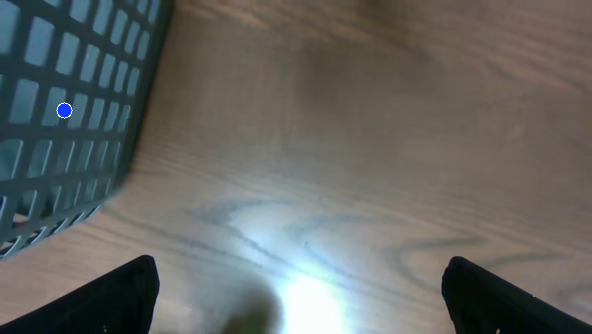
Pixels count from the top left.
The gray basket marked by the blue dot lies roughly twenty-one centimetres from the fingertips.
